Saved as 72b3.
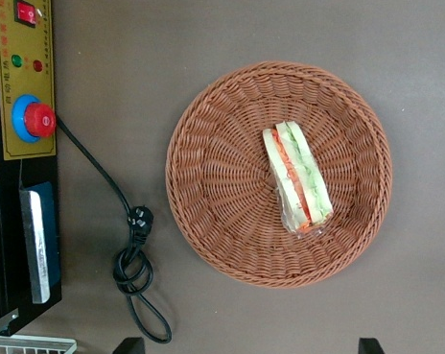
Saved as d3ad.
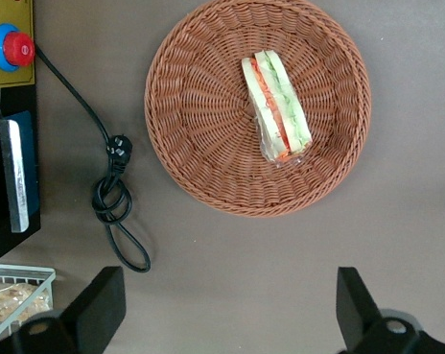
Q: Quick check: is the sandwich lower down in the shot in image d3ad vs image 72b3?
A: no
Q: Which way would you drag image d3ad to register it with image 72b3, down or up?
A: down
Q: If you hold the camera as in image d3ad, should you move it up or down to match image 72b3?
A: up
